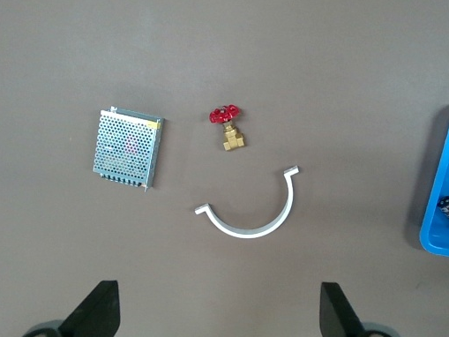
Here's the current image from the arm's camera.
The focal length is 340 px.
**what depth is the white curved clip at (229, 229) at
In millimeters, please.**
625 millimeters.

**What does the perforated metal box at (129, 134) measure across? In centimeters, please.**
10.7 centimeters.

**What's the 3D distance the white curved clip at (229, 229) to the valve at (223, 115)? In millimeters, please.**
209 millimeters.

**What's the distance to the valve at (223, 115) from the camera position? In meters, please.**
0.561 meters.

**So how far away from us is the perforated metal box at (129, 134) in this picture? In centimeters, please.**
58.5 centimeters.

